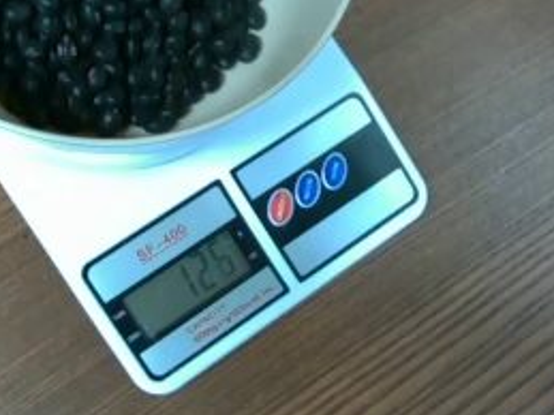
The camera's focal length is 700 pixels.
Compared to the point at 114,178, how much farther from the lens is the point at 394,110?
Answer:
5.9 cm
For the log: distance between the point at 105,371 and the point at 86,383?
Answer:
0.9 cm
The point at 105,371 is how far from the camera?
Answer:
28.4 cm
